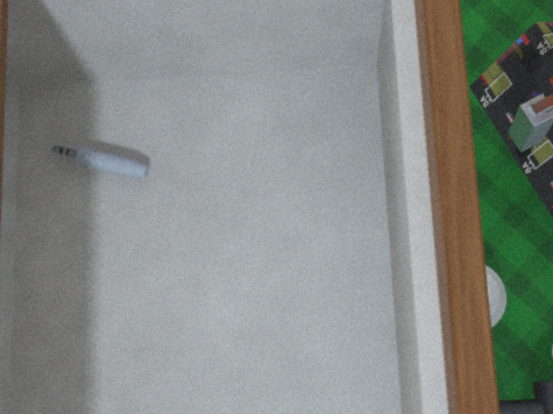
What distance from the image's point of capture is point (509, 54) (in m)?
0.634

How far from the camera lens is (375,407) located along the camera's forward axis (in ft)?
1.038

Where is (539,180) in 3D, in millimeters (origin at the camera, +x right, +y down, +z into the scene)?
(234, -23, 631)

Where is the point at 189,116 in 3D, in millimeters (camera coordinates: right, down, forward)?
(-42, -44, 353)

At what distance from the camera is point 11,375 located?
1.097 feet

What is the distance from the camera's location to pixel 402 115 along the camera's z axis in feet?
0.815

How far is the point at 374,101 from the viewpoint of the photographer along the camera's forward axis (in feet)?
1.136

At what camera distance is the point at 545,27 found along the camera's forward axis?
613 millimetres

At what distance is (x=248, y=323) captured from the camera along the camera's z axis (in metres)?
0.329

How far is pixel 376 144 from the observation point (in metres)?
0.342

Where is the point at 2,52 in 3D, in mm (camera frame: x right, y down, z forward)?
(-88, -50, 238)

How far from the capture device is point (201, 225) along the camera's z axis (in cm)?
34.1
